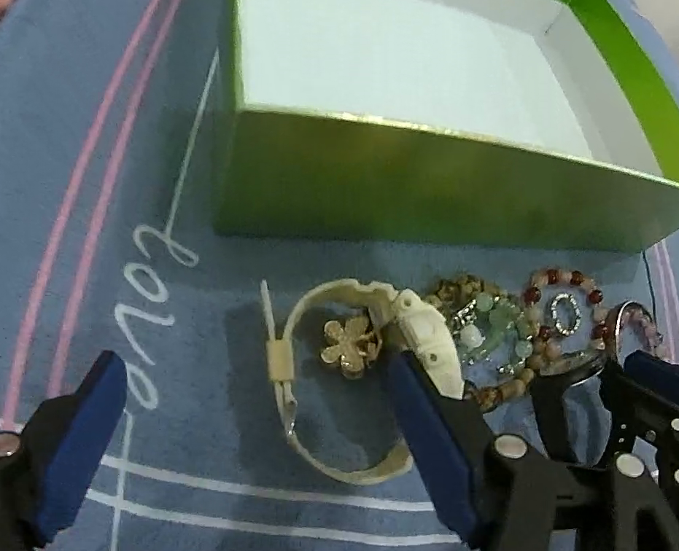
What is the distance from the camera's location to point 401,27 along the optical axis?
0.817ft

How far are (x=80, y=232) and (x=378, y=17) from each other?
215 millimetres

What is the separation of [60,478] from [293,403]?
0.079 metres

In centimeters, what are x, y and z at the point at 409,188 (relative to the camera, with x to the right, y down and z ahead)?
(2.4, -2.8, 14.5)

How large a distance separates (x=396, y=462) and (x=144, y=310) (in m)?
0.101

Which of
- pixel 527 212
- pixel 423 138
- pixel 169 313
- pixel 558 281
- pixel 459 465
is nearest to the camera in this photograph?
pixel 459 465

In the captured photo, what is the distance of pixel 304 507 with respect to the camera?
140mm

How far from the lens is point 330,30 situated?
227mm

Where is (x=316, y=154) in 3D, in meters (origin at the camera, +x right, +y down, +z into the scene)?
(-0.006, -0.034, 0.122)

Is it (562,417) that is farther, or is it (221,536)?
(562,417)

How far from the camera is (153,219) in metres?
0.157

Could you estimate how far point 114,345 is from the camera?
0.137 metres

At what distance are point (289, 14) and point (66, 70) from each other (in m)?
0.127

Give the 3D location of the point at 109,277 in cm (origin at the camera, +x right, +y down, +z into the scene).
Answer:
(-8.1, 0.2, 14.4)

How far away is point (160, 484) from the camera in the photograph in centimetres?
12.6

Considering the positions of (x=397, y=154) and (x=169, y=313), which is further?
(x=169, y=313)

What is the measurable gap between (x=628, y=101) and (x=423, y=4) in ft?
0.529

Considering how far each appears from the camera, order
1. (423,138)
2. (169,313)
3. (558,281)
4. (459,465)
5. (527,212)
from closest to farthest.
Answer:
(459,465) → (423,138) → (169,313) → (527,212) → (558,281)

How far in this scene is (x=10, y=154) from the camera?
14.4 centimetres

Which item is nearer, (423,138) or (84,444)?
(84,444)

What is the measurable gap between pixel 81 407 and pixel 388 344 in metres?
0.101

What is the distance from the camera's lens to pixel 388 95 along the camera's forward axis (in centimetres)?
22.0

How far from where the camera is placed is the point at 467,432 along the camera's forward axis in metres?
0.084
